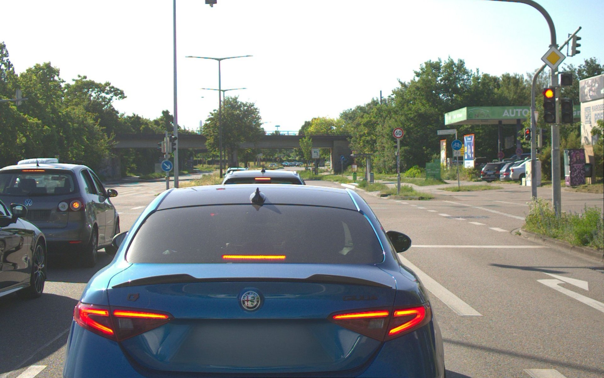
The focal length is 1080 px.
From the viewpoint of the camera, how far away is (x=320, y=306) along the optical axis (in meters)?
4.61

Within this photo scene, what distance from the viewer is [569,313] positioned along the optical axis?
11675 millimetres

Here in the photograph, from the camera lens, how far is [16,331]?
9933 mm

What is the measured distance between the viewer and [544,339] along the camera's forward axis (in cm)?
978

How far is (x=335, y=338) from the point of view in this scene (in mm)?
4665

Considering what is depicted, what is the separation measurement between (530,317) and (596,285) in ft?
12.0

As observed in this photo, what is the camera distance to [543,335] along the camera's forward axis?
33.0ft

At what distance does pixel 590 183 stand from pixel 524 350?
4819 cm

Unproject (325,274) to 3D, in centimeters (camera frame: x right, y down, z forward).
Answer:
(12, 40, 490)

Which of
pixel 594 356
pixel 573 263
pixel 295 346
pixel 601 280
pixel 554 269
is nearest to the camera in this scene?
pixel 295 346

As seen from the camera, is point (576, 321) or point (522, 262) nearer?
point (576, 321)

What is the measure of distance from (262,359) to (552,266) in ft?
44.5

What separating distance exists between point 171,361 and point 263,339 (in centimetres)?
42

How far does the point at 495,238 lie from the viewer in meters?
23.5

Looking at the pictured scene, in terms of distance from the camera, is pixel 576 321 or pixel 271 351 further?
pixel 576 321

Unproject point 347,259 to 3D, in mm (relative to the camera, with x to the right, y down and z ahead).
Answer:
(224, 344, 5039)

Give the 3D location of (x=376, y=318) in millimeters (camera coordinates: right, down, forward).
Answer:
(329, 569, 4637)

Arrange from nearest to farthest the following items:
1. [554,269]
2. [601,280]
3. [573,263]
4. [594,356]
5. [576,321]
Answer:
[594,356] < [576,321] < [601,280] < [554,269] < [573,263]

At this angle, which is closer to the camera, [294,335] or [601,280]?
[294,335]

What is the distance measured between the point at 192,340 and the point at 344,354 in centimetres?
69

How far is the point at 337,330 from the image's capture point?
4.54 m

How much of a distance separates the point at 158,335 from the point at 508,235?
20610 millimetres

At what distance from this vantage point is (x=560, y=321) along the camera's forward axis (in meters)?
11.0
